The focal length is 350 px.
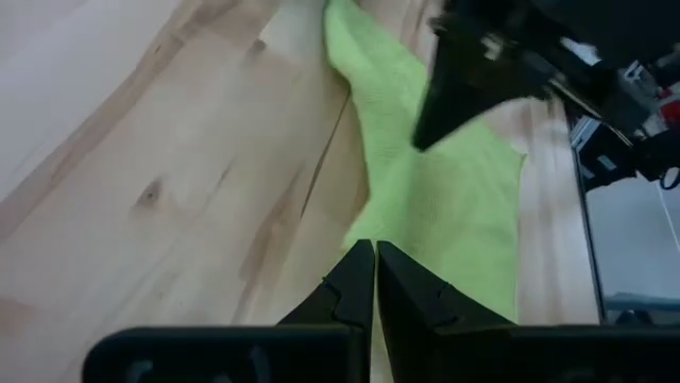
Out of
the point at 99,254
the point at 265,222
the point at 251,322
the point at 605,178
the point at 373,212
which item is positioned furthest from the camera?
the point at 605,178

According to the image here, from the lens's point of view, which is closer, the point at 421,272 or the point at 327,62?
the point at 421,272

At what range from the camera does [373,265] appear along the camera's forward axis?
0.282ft

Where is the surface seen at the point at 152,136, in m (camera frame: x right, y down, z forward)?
(-0.109, -0.033, 0.195)

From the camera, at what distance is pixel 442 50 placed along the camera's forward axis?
20.0 cm

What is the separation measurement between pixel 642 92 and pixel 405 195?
156 mm

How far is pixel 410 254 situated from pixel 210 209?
0.485 ft

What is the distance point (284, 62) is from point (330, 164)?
0.09 meters

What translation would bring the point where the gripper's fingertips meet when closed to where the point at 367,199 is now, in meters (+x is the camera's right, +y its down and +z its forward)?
(0.008, -0.015, 0.154)

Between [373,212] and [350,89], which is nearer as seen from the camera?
[373,212]

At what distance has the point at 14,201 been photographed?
152 mm

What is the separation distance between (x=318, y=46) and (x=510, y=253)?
265 mm

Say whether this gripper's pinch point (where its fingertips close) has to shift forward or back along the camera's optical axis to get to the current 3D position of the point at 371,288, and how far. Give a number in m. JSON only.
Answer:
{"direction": "back", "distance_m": 0.036}

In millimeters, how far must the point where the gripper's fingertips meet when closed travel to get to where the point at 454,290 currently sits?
40

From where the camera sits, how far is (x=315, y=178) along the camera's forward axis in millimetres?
245

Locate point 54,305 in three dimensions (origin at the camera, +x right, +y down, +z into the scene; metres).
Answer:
(-0.124, 0.048, 0.146)

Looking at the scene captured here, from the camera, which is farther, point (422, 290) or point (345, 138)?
point (345, 138)

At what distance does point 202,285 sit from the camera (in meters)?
0.18

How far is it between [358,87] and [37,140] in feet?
0.72

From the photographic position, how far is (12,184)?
0.15 metres

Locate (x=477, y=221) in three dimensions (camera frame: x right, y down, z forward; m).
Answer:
(0.127, 0.026, 0.324)

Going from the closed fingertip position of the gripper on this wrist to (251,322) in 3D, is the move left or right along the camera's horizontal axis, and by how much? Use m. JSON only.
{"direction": "left", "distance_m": 0.060}

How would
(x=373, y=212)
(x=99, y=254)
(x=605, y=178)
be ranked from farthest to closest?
(x=605, y=178) → (x=373, y=212) → (x=99, y=254)

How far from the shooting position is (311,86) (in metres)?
0.28

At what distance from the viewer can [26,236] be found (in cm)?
15.0

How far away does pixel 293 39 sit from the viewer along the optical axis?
11.32 inches

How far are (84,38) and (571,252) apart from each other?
48.9 centimetres
